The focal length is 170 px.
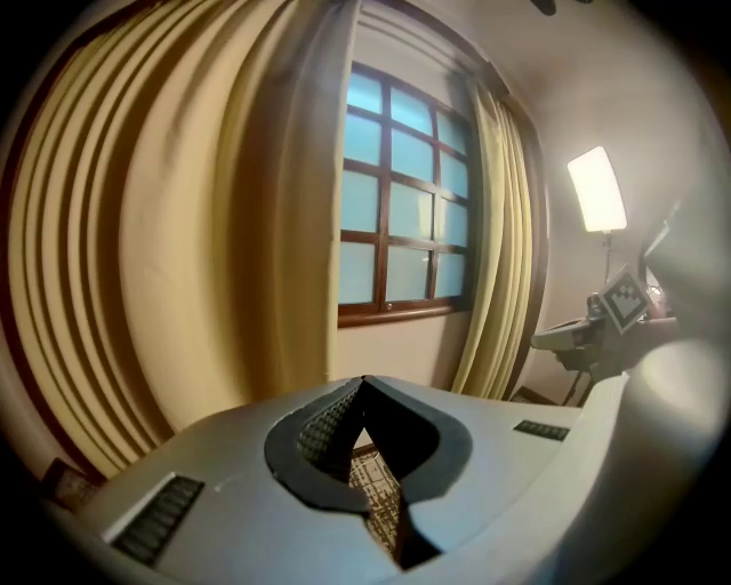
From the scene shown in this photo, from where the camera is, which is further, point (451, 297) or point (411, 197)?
point (451, 297)

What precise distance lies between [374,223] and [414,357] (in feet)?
2.120

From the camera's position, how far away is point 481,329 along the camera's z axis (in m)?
0.773

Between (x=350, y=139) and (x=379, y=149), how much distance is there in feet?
0.402

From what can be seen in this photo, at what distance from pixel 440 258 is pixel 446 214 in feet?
0.725

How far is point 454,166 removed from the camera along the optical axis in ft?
2.343

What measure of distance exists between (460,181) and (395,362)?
987 mm

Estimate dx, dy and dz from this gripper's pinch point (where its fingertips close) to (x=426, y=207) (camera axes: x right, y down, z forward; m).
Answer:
(0.274, -0.420, 0.579)

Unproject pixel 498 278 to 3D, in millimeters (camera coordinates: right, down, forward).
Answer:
(697, -64, 748)

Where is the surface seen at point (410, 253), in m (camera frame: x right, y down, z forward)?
(0.201, -0.157, 0.695)

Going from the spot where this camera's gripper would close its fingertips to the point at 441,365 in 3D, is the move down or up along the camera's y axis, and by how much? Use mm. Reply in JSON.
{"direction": "down", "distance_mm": 385}

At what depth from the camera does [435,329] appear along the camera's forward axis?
2.710 ft

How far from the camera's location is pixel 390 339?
72.1cm

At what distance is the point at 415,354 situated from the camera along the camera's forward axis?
80.4 centimetres

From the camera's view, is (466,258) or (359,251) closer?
(359,251)

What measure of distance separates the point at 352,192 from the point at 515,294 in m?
0.974

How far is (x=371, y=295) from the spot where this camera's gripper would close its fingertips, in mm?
551

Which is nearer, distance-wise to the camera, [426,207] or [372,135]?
[372,135]

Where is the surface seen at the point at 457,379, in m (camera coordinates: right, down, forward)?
(0.544, 0.512, 0.850)

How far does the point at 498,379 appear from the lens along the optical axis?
875 mm

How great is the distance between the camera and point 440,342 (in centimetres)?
86.4

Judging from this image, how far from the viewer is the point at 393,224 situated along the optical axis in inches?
25.23

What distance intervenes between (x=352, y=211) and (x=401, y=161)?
323mm

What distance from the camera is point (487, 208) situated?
678 mm
